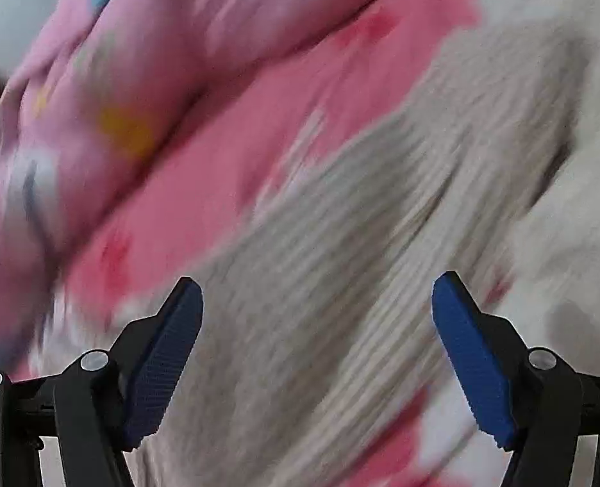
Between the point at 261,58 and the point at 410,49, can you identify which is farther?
the point at 261,58

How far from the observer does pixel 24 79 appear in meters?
0.654

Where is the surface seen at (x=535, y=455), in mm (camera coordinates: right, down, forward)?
(36, 36, 48)

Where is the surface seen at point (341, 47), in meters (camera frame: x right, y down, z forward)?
(0.044, -0.210, 0.385)

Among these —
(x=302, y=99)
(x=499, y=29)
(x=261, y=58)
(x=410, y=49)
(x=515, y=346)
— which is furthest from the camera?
(x=261, y=58)

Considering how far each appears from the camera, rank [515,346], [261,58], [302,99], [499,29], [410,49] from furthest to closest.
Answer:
[261,58], [302,99], [410,49], [499,29], [515,346]

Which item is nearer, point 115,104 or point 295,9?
point 295,9

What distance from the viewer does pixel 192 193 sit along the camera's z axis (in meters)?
0.459

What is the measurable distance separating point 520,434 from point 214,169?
1.424 ft

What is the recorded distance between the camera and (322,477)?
20.4 centimetres

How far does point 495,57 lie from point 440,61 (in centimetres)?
5.1

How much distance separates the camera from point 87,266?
60.8 cm

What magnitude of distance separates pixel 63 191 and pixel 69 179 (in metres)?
0.032

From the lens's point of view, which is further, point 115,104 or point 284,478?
point 115,104

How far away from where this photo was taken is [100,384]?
0.229ft

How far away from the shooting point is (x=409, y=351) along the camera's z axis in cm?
20.0

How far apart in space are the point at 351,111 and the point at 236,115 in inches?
7.89

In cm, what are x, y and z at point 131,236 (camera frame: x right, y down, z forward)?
(-24.2, -0.4, 53.3)

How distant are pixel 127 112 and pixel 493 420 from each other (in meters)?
0.618

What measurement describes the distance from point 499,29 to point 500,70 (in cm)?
3.7

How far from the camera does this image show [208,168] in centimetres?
46.1

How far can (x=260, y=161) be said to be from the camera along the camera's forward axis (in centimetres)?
39.4

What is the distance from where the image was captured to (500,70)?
7.69 inches
